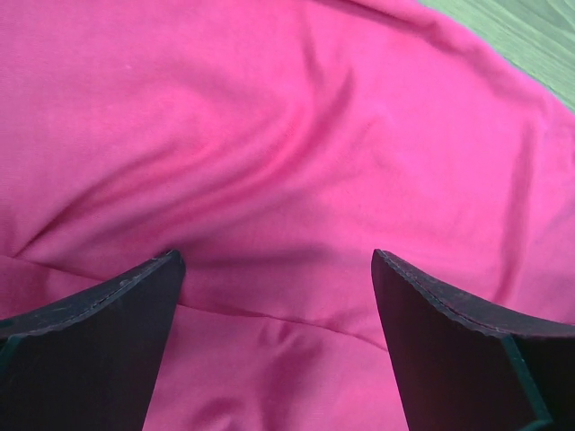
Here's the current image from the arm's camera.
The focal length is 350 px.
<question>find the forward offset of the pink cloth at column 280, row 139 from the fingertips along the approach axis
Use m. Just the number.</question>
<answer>0.052</answer>
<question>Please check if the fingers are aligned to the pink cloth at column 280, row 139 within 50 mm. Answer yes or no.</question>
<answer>Yes</answer>
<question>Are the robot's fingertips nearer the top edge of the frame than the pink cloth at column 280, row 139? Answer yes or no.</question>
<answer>No</answer>
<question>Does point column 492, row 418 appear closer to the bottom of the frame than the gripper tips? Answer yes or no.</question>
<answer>Yes</answer>
